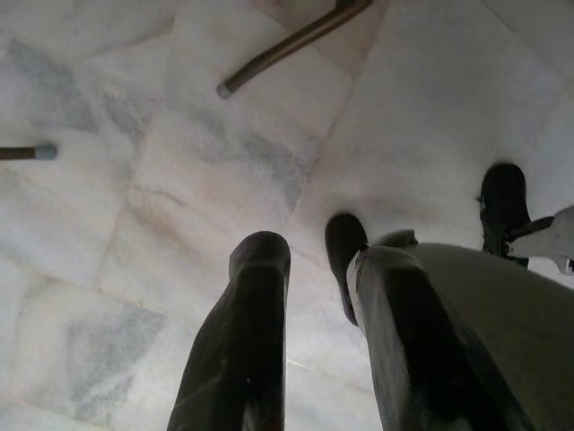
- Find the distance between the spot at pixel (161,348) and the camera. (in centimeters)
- 64.0 cm
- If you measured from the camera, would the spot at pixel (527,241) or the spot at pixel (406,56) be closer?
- the spot at pixel (527,241)
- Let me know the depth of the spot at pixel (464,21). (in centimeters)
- 57.7 cm
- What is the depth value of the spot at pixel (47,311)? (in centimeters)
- 63.9 cm
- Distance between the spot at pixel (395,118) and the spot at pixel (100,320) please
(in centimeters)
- 60.9 cm
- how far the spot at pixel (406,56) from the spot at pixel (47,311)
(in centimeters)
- 74.9 cm
